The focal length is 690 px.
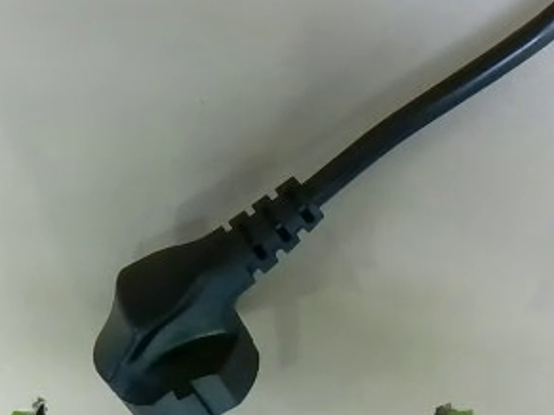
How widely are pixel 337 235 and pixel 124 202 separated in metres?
0.055

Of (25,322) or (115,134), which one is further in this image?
(25,322)

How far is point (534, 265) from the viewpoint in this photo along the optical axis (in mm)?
173

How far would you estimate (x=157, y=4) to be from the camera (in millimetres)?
157

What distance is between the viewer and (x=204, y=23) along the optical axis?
158 millimetres

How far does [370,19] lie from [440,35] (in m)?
0.017

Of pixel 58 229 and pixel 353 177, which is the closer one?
pixel 353 177

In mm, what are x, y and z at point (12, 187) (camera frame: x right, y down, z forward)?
(-71, -6, 176)

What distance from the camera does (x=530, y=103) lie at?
0.159 metres

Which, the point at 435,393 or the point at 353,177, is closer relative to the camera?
the point at 353,177

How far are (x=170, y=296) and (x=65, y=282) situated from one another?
0.047m

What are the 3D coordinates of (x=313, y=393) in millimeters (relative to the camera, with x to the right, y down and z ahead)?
(11, 52, 190)

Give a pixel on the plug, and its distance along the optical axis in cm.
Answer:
(176, 351), 15.6 cm

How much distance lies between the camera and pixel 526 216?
168mm

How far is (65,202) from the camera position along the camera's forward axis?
17.6cm

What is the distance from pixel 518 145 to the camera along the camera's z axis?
16.2cm

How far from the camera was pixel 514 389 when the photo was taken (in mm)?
185

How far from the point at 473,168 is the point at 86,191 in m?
0.098

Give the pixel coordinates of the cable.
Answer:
(469, 86)
